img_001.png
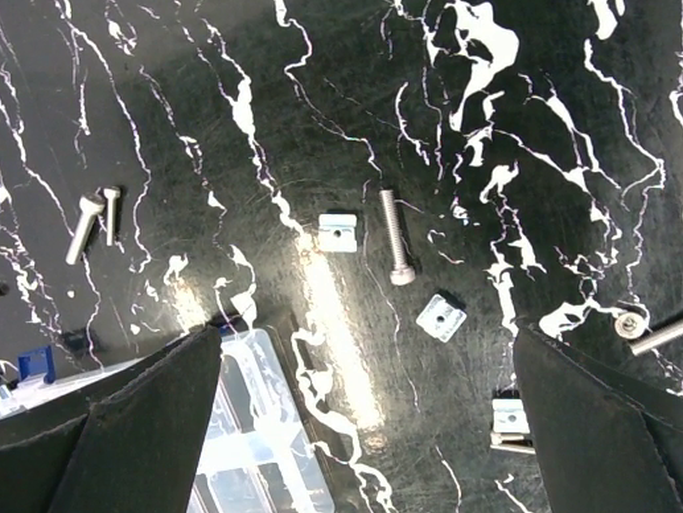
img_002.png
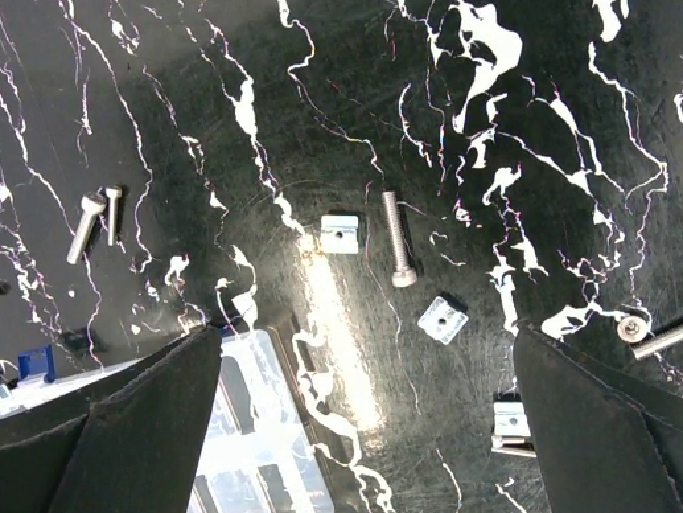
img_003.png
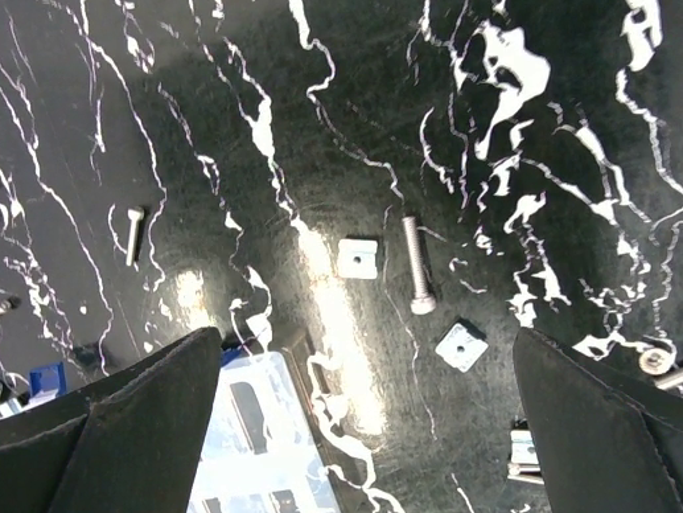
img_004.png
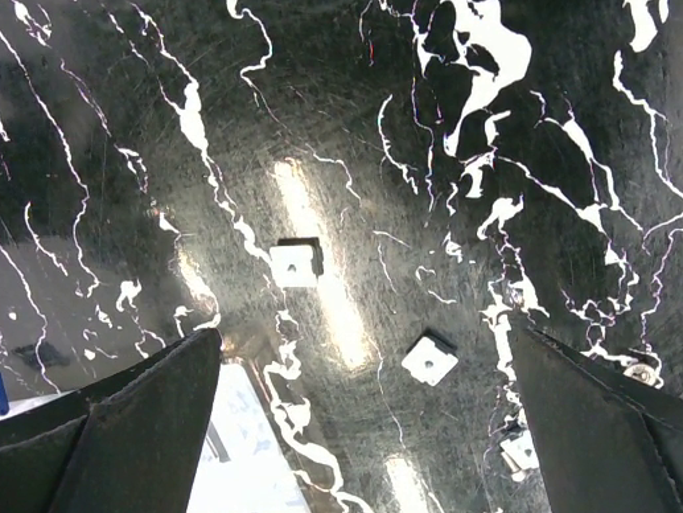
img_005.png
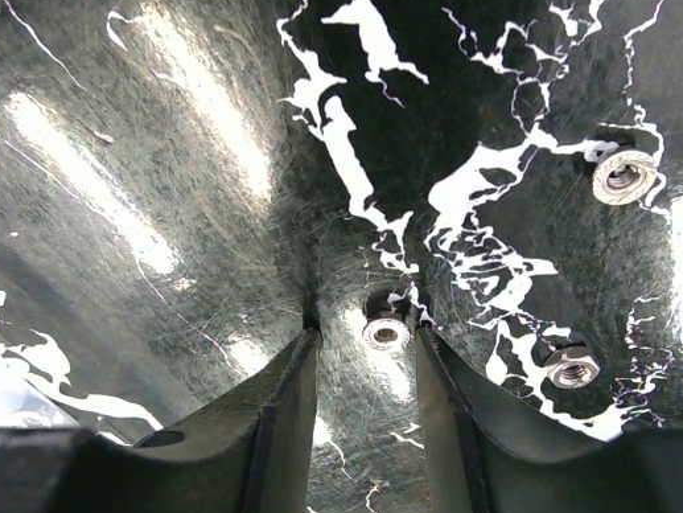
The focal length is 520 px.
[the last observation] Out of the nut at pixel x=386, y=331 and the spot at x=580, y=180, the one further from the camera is the nut at pixel x=386, y=331.
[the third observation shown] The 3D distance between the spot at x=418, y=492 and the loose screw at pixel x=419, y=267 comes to 13.7 centimeters.
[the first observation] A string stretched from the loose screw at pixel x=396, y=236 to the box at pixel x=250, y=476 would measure 17.8 centimeters.
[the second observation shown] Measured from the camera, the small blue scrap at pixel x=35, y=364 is 33.5 centimeters away.
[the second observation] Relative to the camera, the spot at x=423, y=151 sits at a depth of 25.4 centimeters.
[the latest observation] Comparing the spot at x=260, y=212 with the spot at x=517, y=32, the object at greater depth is the spot at x=260, y=212.
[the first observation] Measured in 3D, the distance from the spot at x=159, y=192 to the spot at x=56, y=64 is 9.2 centimeters.
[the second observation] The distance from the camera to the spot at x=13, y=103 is 31.6 centimeters.
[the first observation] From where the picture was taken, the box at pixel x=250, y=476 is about 31.9 centimeters away.
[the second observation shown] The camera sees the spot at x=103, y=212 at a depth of 31.5 centimeters.
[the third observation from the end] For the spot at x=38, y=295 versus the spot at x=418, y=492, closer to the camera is the spot at x=418, y=492.
